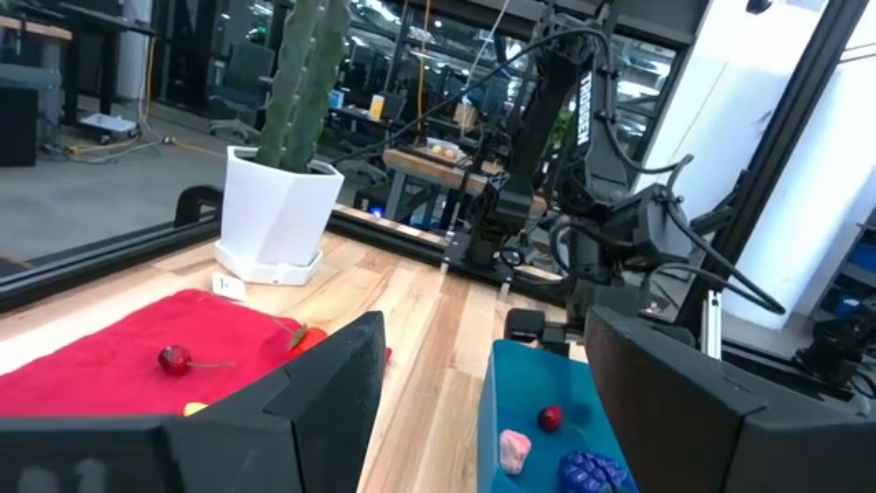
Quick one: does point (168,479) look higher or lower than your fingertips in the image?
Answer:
Lower.
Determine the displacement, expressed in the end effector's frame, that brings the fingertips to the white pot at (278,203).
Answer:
Left: 0.197 m; down: 0.065 m; forward: 0.392 m.
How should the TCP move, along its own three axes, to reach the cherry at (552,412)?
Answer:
Right: 0.093 m; down: 0.234 m; forward: 0.247 m.
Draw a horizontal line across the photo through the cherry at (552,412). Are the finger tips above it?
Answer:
Yes.
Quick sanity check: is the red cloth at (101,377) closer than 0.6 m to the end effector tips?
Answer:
Yes.
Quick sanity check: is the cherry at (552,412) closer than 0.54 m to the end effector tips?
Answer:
Yes.
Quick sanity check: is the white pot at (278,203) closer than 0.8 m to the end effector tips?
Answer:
Yes.
